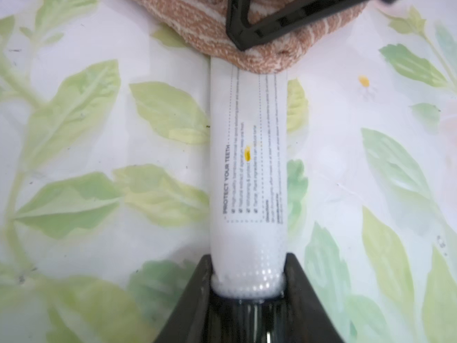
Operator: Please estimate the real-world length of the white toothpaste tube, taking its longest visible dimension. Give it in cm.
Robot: 9.6 centimetres
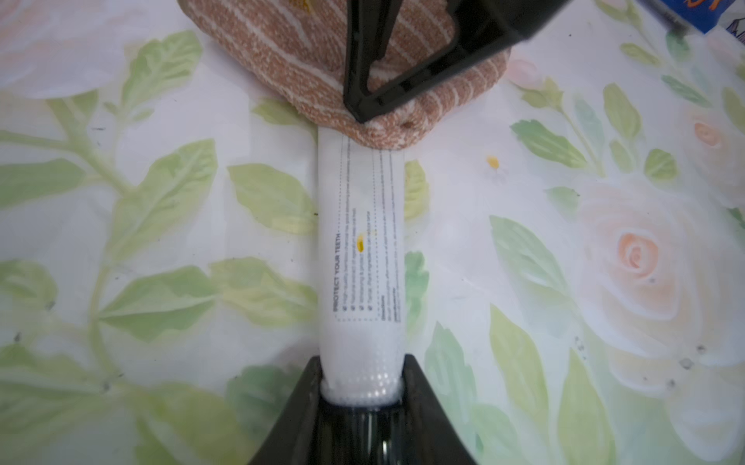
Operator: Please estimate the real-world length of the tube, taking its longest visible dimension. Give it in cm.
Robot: 10.0 centimetres
